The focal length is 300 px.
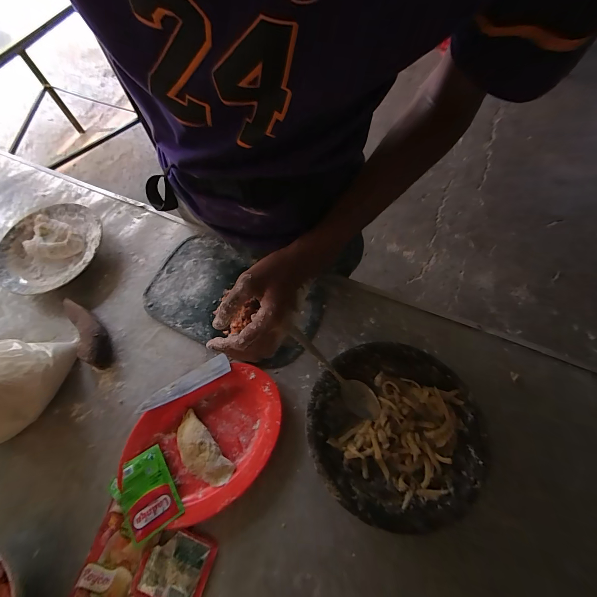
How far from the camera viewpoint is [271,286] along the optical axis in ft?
1.03

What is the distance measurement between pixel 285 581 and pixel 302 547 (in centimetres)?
3.7

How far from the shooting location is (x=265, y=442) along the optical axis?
1.320ft

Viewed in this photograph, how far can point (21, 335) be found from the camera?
1.665 ft

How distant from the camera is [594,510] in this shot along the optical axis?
13.92 inches

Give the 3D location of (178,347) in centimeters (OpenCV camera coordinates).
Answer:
(-19.5, 8.0, 48.0)

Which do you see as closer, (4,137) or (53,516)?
(53,516)

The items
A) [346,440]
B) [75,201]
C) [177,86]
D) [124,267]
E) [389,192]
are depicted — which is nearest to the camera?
[177,86]

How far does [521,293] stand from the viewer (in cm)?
126.0

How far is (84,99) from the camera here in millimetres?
1939

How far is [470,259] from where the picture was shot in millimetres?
1356

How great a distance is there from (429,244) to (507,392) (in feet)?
3.62

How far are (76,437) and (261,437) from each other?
10.82 inches

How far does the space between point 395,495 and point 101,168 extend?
6.878ft

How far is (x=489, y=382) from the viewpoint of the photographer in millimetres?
442

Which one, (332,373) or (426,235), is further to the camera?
(426,235)

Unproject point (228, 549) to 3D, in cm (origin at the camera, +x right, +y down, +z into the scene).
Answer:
(-8.5, 30.0, 36.6)

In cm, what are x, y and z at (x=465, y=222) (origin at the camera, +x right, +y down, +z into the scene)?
(76.4, -35.0, 142.8)

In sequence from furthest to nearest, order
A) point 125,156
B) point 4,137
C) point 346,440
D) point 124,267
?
1. point 4,137
2. point 125,156
3. point 124,267
4. point 346,440

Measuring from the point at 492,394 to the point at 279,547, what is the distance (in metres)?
0.34

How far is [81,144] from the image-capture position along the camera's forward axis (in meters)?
1.78

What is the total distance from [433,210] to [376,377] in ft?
4.29

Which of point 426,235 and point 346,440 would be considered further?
point 426,235
